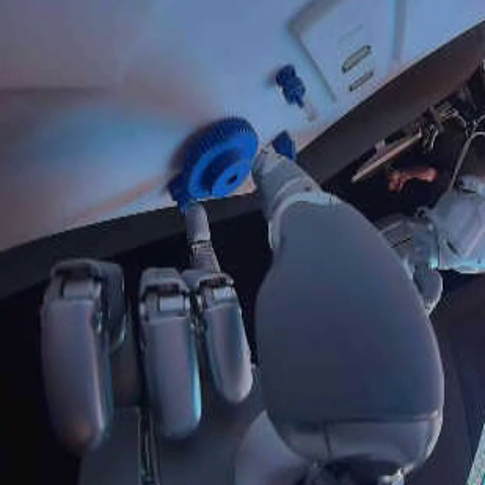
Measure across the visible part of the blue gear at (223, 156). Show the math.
Real size: about 7.4 cm
Opposite edges: (172, 195), (255, 133)
Size in the image = sqrt((255 - 172)^2 + (195 - 133)^2) = 104 px
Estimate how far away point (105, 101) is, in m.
0.066
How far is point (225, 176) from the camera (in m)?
0.142
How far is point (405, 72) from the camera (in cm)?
17.4
